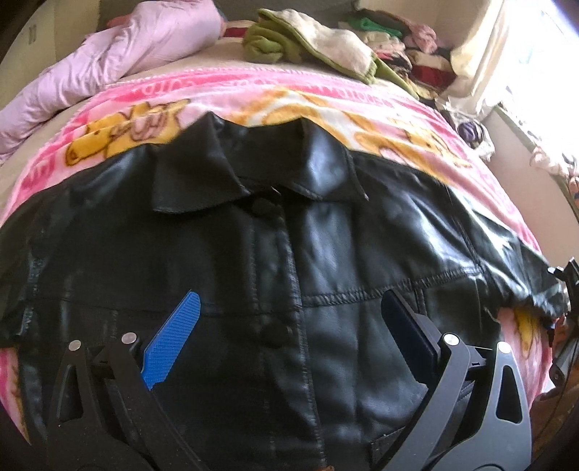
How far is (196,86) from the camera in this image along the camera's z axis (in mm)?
338

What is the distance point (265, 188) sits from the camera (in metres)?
0.178

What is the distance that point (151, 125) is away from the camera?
0.243m

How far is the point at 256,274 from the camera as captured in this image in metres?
0.148

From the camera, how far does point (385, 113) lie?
414 mm

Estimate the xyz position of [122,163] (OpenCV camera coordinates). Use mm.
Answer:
(-159, -64, 162)

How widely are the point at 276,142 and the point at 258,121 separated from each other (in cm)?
9.3

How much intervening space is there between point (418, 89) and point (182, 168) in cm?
168.2

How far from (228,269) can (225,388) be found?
0.079 m

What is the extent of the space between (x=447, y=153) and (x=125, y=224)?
55.9 centimetres

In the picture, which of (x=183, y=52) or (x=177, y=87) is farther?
(x=183, y=52)

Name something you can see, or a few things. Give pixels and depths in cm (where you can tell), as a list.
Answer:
- black jacket (224,254): 15.2 cm
- pale pink quilt (119,54)
- pink blanket (152,91): 30.9 cm

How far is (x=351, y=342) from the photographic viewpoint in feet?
0.441

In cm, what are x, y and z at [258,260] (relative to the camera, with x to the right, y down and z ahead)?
(-2.1, 2.1, 15.4)

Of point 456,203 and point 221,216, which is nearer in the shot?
point 221,216

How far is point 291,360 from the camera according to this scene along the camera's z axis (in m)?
0.120

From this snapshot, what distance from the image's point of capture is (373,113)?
39.3cm

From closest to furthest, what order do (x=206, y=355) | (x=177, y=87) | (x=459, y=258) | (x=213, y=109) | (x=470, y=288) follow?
(x=206, y=355) < (x=470, y=288) < (x=459, y=258) < (x=213, y=109) < (x=177, y=87)
